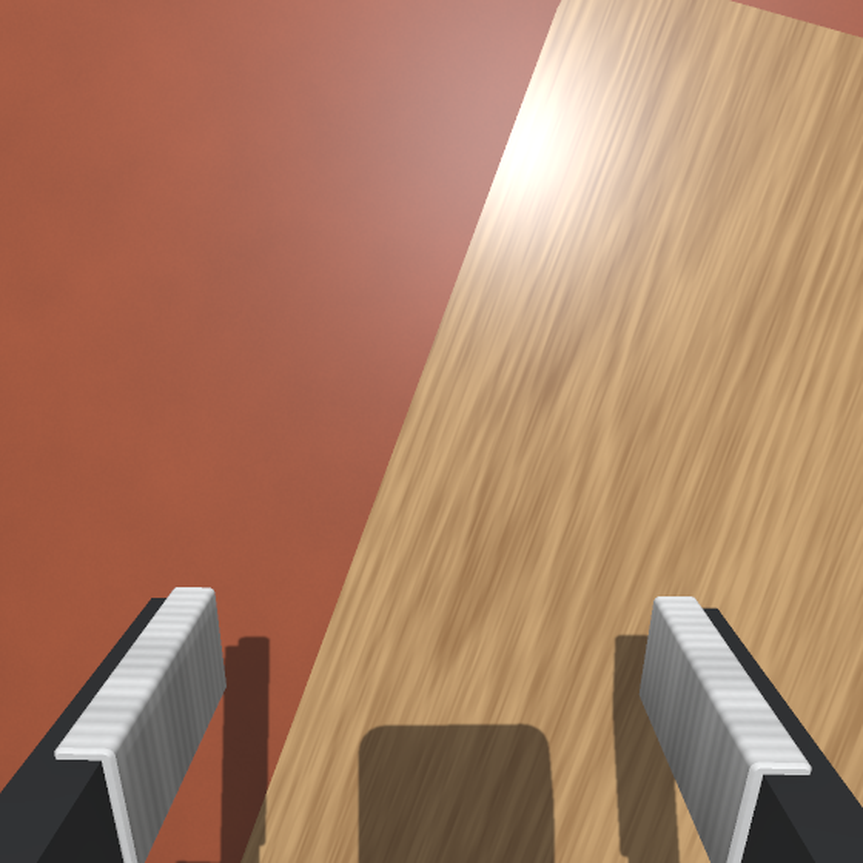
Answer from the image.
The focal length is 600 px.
[request] Does the surface at (x=80, y=520) lie on the left-hand or right-hand side of the gripper?
[reply] Left.
[request] Under 6 cm from my fingertips to the surface at (x=424, y=507)? Yes or no?
[reply] Yes.
[request] State the lateral offset of the surface at (x=413, y=555) with respect to the gripper tips.
[reply] Left: 0.5 cm.
[request] Tell me the distance between the camera and the surface at (x=413, y=555).
[reply] 14.7 cm.
